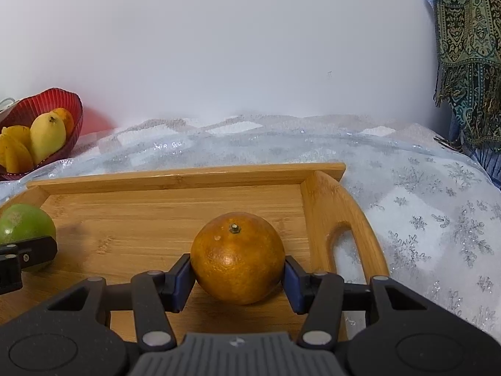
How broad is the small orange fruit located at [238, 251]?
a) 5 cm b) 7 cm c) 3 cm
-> a) 5 cm
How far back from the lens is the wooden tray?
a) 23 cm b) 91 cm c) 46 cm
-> a) 23 cm
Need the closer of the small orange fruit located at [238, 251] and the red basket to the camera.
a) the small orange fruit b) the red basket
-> a) the small orange fruit
